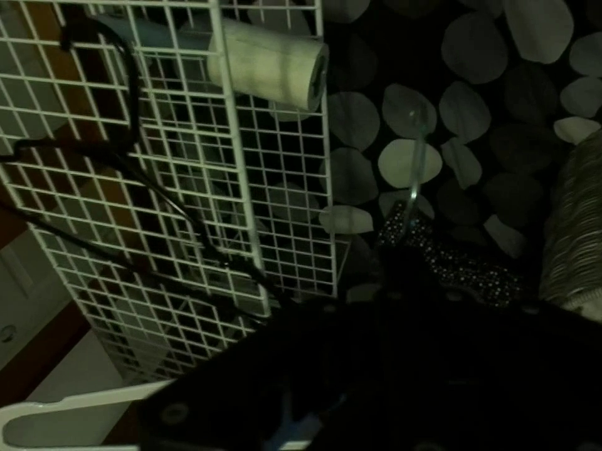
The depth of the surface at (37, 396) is seventy-nine centimetres.
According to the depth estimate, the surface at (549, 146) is fifty-seven centimetres from the camera.
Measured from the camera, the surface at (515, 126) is fifty-seven centimetres away.
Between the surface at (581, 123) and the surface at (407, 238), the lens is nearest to the surface at (581, 123).
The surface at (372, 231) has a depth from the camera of seventy-eight centimetres.
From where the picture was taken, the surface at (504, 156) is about sixty centimetres away.
